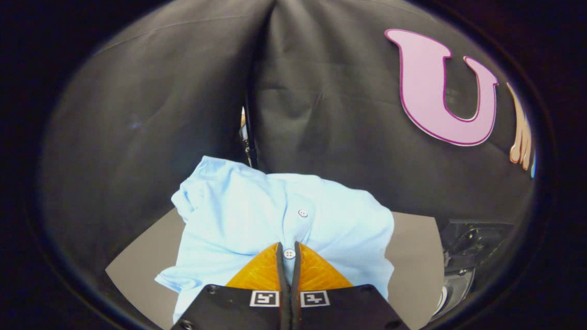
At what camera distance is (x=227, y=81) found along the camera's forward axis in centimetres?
24.1

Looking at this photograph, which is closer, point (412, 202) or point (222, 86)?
point (222, 86)

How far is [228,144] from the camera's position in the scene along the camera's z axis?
0.31m

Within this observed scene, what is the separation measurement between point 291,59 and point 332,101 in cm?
14.0

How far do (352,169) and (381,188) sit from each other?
0.331 feet

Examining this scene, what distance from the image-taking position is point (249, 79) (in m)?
0.32

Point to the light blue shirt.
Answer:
[238, 219]

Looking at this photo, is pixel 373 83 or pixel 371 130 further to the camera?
pixel 371 130

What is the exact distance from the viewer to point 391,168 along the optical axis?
0.36 m

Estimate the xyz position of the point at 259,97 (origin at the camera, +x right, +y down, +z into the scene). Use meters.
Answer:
(-0.074, -0.173, 0.339)

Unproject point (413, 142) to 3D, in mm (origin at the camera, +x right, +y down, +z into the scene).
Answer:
(266, -65, 304)

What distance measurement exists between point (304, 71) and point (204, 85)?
20.1 cm

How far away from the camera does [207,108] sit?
237 millimetres

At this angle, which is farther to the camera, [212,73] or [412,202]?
[412,202]

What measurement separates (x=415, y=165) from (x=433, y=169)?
52 mm

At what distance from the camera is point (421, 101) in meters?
0.24

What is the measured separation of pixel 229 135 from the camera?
30.7 centimetres

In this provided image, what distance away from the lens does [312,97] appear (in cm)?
33.6

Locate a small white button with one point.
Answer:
(289, 254)
